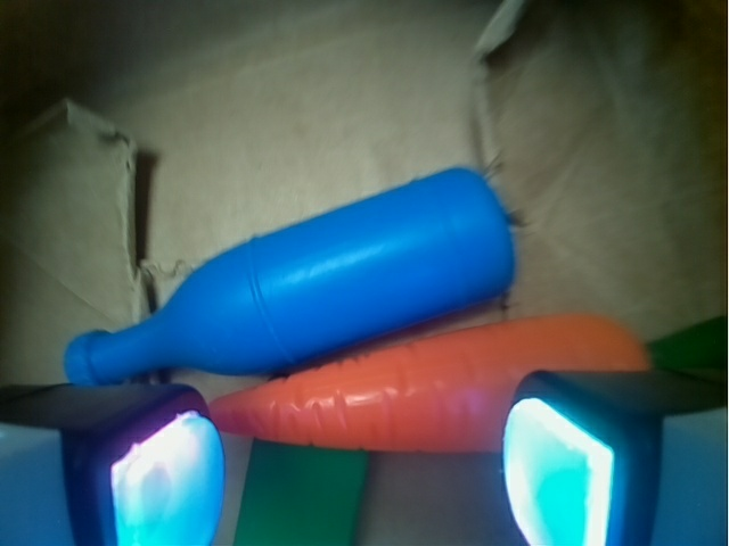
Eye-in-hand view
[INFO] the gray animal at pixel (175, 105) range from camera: Gray animal not visible.
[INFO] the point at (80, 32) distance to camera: 115 mm.
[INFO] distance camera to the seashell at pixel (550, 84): Seashell not visible.
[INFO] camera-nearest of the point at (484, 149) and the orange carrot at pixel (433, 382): The orange carrot at pixel (433, 382).
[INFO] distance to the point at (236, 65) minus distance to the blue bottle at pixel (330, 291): 38 mm.
